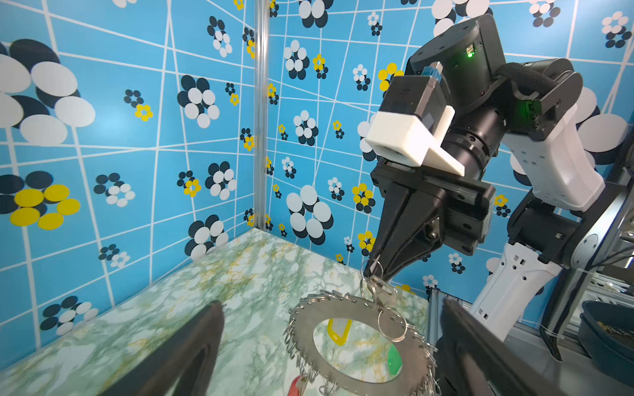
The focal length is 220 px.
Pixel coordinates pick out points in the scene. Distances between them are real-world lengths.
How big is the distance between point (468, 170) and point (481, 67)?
8.2 centimetres

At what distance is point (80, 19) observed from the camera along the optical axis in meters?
0.41

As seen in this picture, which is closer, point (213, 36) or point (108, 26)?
point (108, 26)

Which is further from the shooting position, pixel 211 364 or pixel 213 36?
pixel 213 36

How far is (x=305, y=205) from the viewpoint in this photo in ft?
2.90

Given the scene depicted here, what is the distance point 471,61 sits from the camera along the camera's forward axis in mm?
184

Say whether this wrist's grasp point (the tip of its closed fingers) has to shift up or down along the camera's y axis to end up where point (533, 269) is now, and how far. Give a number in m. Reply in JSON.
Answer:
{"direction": "down", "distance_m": 0.074}

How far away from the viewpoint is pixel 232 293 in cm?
61.9

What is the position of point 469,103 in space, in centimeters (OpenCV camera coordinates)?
(12.7, -6.8, 20.2)

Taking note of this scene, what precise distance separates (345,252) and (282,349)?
405mm

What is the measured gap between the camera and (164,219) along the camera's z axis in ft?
2.07

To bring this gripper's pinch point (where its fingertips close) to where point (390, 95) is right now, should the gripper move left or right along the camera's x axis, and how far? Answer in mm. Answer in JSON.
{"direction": "right", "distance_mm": 40}

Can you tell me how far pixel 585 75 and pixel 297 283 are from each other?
0.86m

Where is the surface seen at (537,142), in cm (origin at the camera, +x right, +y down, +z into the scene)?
(21.9, -4.1, 23.4)

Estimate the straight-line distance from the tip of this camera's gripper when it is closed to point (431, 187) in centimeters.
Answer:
13.0

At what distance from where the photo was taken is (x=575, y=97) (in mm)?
209

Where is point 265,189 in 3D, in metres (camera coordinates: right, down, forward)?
(-0.279, 0.023, 0.949)

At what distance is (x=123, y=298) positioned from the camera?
0.58 meters

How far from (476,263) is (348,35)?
75.1 centimetres

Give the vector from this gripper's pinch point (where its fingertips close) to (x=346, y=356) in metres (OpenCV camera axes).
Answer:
(0.036, 0.316, 0.406)

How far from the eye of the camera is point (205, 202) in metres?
0.74

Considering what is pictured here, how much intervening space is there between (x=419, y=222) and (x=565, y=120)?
192 mm

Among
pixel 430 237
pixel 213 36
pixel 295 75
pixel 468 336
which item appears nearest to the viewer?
pixel 468 336

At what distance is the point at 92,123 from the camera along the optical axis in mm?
457

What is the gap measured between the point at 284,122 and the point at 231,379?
2.304 ft

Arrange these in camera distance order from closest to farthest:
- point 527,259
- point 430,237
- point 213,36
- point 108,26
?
point 430,237, point 527,259, point 108,26, point 213,36

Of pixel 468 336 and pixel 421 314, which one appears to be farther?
pixel 421 314
